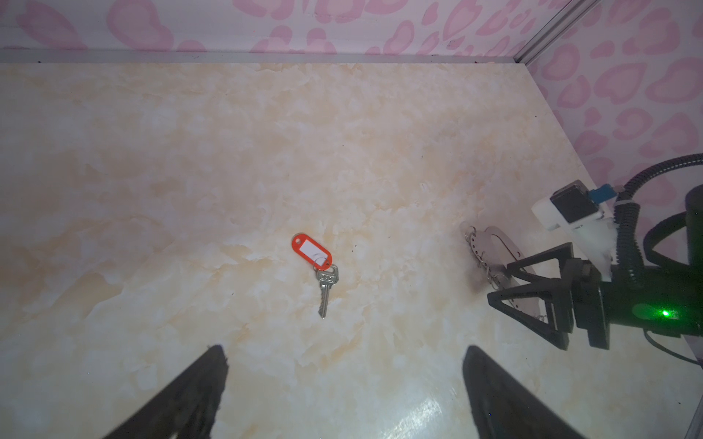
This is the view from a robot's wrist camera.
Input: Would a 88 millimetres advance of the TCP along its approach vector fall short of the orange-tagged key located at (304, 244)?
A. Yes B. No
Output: A
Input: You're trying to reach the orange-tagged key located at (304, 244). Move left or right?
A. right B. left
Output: B
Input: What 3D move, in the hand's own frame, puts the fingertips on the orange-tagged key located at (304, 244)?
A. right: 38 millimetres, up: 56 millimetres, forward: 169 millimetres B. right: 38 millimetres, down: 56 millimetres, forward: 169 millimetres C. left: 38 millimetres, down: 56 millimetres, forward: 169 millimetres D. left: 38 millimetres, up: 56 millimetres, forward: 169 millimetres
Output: C
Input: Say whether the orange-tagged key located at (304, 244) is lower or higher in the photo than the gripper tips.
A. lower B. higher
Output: B
